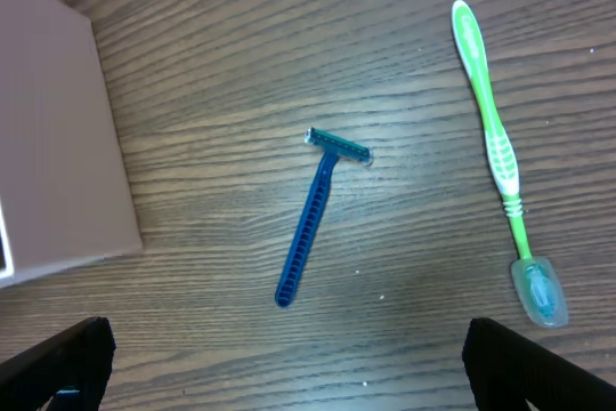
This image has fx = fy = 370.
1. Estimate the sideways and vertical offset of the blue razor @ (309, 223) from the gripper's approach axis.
Right: 1.6cm and down: 4.0cm
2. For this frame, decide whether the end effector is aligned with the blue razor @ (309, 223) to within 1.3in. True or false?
False
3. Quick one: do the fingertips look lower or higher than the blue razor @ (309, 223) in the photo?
Lower
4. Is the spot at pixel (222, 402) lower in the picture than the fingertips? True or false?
True
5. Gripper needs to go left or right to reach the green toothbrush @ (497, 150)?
Right
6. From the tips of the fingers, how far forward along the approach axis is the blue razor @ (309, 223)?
14.3cm
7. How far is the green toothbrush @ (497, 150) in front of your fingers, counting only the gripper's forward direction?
12.7cm
